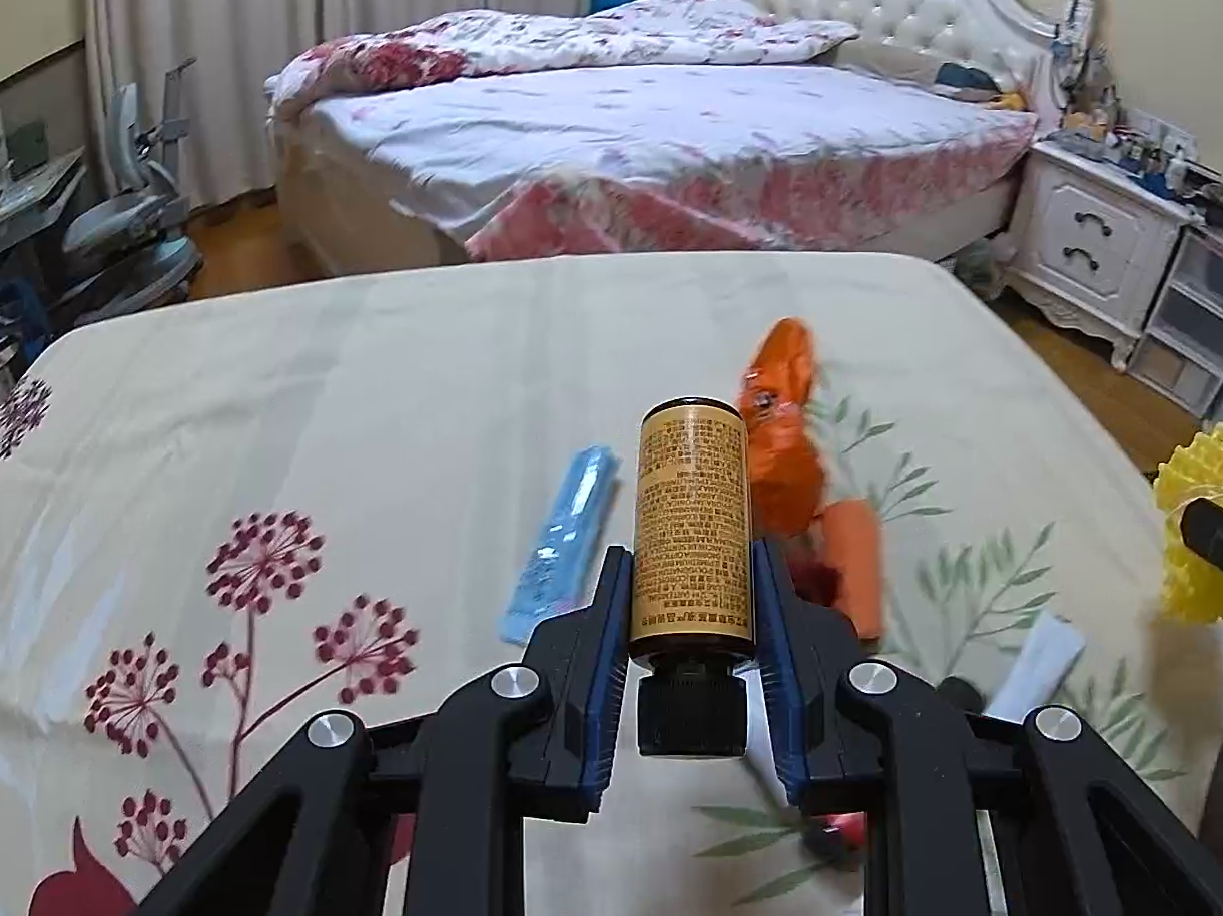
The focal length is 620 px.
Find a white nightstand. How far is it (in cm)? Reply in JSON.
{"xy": [1092, 243], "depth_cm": 150.9}
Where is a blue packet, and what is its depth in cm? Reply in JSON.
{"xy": [558, 564], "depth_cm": 21.6}
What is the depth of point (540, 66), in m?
1.212
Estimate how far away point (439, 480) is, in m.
0.250
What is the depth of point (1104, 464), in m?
0.288
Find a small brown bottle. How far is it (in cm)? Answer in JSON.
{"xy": [691, 627], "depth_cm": 9.6}
